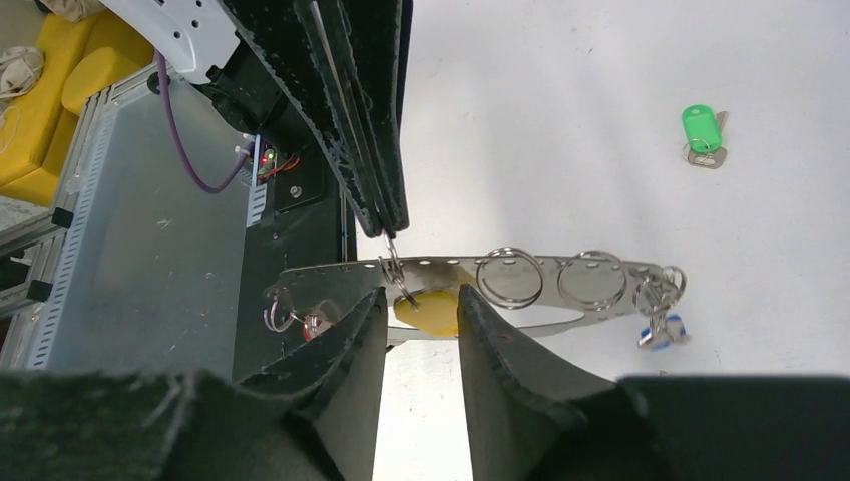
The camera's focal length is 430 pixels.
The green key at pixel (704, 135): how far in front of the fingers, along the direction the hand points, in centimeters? Roughly 20 cm
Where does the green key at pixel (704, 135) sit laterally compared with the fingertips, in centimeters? Right 22 cm
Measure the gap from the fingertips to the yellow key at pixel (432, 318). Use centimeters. Roughly 1 cm
